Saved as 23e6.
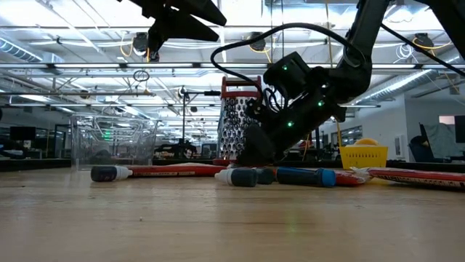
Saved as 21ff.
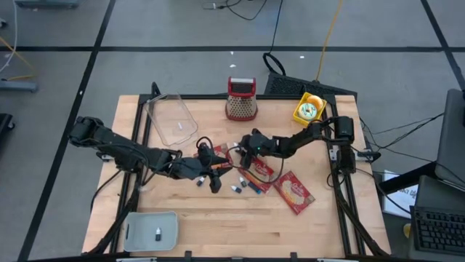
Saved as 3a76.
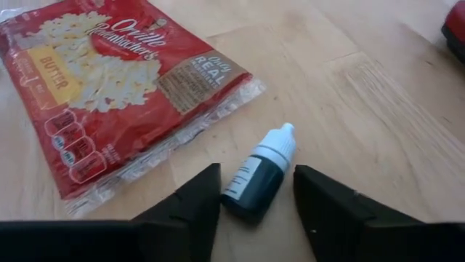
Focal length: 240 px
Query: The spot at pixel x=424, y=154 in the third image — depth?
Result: 4.6 in
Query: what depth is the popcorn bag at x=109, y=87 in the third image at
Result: 4.9 in
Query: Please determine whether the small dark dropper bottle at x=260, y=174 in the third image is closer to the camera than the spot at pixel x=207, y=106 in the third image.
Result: Yep
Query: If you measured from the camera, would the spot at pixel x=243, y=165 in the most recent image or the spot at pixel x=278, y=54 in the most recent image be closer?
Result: The spot at pixel x=243, y=165 in the most recent image
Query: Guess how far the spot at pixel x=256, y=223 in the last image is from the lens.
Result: 4.0 in
